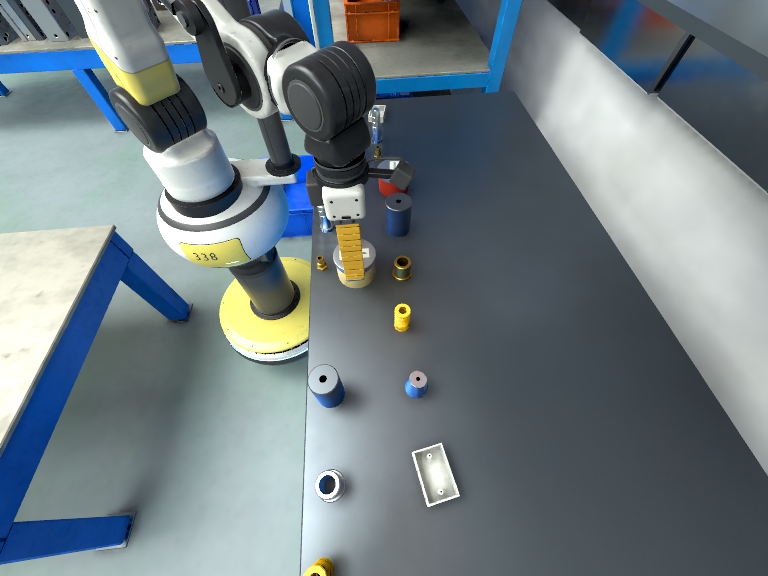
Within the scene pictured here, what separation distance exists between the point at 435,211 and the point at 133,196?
2.230 meters

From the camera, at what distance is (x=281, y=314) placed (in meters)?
1.229

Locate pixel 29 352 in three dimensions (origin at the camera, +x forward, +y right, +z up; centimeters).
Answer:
(86.3, -95.9, -17.4)

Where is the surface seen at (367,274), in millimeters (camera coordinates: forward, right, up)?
(546, -28, 23)

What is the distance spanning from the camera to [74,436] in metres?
1.256

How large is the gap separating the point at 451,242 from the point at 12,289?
132.4cm

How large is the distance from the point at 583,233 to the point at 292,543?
1263mm

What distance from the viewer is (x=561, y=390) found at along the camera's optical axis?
46.3cm

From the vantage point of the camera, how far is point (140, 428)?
4.161 ft

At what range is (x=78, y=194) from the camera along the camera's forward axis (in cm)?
205.7

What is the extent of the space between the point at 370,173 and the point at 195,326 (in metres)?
1.460

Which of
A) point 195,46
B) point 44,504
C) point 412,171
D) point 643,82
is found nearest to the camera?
point 412,171

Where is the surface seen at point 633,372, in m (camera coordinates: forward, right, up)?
(0.476, 0.372, -0.126)

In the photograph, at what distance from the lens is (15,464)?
77.0 centimetres

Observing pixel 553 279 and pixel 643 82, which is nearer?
pixel 553 279

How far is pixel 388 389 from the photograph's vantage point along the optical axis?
0.467 metres

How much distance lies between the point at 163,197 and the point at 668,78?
3.781ft

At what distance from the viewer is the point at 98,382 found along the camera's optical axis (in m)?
1.374

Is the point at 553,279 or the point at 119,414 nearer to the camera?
the point at 553,279

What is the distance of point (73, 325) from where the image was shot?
0.950 meters

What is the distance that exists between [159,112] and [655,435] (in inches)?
37.34

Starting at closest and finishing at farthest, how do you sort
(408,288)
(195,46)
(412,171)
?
(412,171)
(408,288)
(195,46)

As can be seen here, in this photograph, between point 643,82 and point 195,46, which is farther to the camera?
point 195,46
